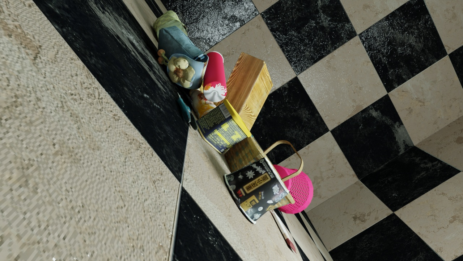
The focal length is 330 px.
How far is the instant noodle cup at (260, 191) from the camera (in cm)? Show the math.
Edges: (224, 175), (255, 223)
Physical size ≈ 13.8 cm
Apparent size = √((255 - 224)² + (223 - 175)²) = 57 px
Depth = focal length × physical size / apparent size = 330 × 13.8 / 57 = 79.9 cm
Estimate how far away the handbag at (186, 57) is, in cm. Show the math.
Edges: (157, 32), (203, 78)
Physical size ≈ 18.5 cm
Apparent size = √((203 - 157)² + (78 - 32)²) = 65 px
Depth = focal length × physical size / apparent size = 330 × 18.5 / 65 = 93.9 cm
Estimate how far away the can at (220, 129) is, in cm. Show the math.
Edges: (209, 111), (234, 144)
Physical size ≈ 11.4 cm
Apparent size = √((234 - 209)² + (144 - 111)²) = 41 px
Depth = focal length × physical size / apparent size = 330 × 11.4 / 41 = 91.8 cm
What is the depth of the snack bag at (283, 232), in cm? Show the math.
Edges: (274, 210), (295, 253)
Physical size ≈ 16.1 cm
Apparent size = √((295 - 274)² + (253 - 210)²) = 48 px
Depth = focal length × physical size / apparent size = 330 × 16.1 / 48 = 110.7 cm
